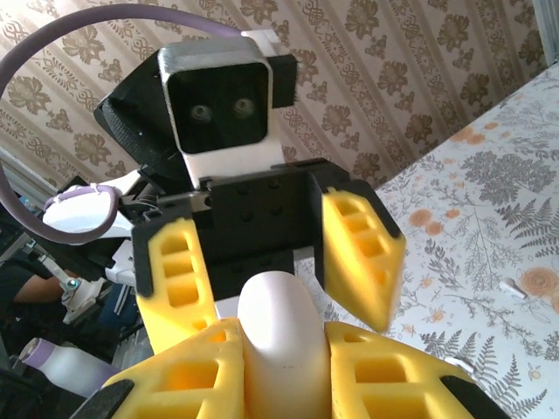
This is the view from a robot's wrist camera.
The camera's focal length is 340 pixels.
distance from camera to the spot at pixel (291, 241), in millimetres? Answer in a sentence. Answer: From the viewpoint of this photo, the spot at pixel (291, 241) is 180 mm away.
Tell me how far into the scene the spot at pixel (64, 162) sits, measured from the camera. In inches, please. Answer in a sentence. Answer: The spot at pixel (64, 162) lies at roughly 26.6 in from the camera.
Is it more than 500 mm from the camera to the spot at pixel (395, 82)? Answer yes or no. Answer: Yes
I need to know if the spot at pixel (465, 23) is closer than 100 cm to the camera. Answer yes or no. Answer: Yes
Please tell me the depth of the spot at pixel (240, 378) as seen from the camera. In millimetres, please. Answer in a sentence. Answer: The estimated depth of the spot at pixel (240, 378) from the camera is 68 mm.
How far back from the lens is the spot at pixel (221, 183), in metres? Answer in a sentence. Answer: The depth of the spot at pixel (221, 183) is 0.165 m.
